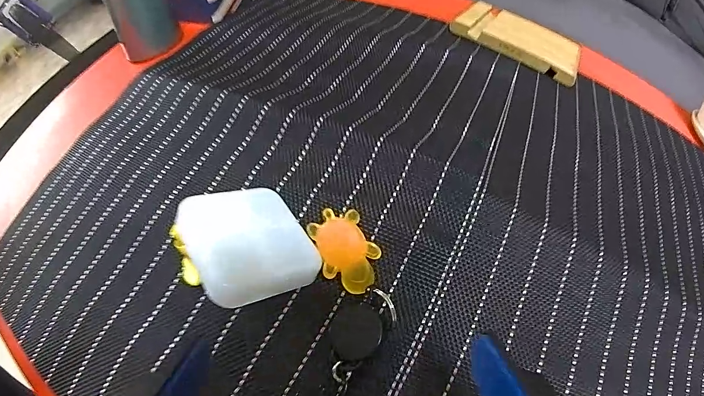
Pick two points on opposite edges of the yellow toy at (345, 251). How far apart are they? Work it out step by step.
Real size ~ 4.3 cm
Opposite edges: (322, 212), (367, 288)
Apparent size = sqrt((367 - 322)**2 + (288 - 212)**2) = 88 px
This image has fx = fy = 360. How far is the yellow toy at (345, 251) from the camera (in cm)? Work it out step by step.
Distance = focal length * real size / apparent size = 360 * 4.3 / 88 = 17.6 cm
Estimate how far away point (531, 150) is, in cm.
21.2
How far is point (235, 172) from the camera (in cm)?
20.7
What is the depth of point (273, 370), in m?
0.15
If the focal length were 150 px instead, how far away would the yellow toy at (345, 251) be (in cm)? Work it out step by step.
Distance = focal length * real size / apparent size = 150 * 4.3 / 88 = 7.3 cm
